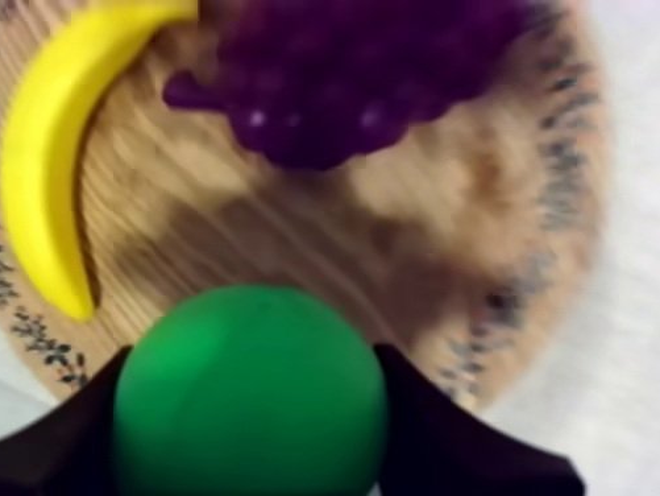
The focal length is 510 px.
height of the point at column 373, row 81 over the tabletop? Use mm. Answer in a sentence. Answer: The point at column 373, row 81 is 46 mm above the tabletop.
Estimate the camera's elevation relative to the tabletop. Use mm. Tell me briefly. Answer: The lens's height over the tabletop is 205 mm.
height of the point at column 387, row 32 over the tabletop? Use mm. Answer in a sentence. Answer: The point at column 387, row 32 is 49 mm above the tabletop.
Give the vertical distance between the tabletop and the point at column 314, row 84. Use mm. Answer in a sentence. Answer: The point at column 314, row 84 is 50 mm above the tabletop.
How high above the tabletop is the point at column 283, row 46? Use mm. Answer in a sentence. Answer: The point at column 283, row 46 is 52 mm above the tabletop.
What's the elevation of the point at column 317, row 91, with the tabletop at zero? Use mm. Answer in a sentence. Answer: Measured up from the tabletop, the point at column 317, row 91 is at 49 mm.
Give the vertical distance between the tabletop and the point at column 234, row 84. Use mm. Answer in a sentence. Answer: Measured up from the tabletop, the point at column 234, row 84 is at 47 mm.
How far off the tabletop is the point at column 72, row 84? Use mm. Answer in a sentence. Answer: Relative to the tabletop, the height of the point at column 72, row 84 is 30 mm.
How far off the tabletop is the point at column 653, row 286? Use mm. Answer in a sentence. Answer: Relative to the tabletop, the height of the point at column 653, row 286 is 0 mm.
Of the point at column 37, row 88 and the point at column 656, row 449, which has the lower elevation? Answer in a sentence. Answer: Of the point at column 37, row 88 and the point at column 656, row 449, the point at column 656, row 449 is lower.
